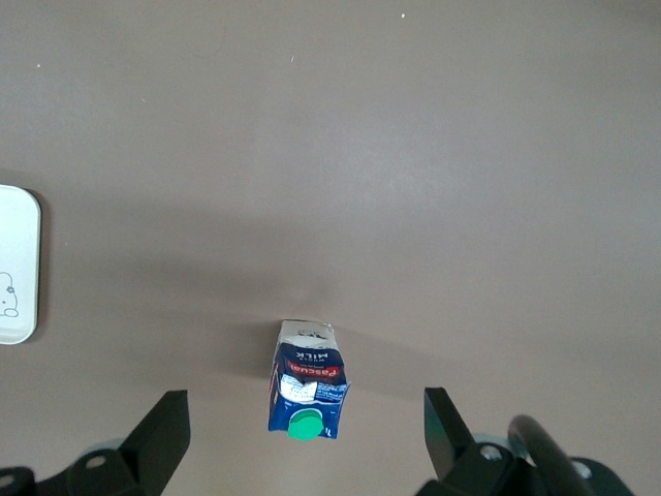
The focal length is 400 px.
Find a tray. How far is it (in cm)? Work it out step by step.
Pixel: (16, 264)
Opposite edges: (20, 188), (20, 342)
Size in the image = 342 − 188 = 154 px
True size ≈ 21.6 cm
Distance from the camera = focal length × true size ÷ size in the image = 400 × 21.6 ÷ 154 = 56.1 cm
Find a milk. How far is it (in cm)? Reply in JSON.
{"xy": [307, 388], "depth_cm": 38.3}
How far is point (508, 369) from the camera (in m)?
0.61
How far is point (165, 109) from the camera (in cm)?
53.0
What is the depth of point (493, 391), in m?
0.61
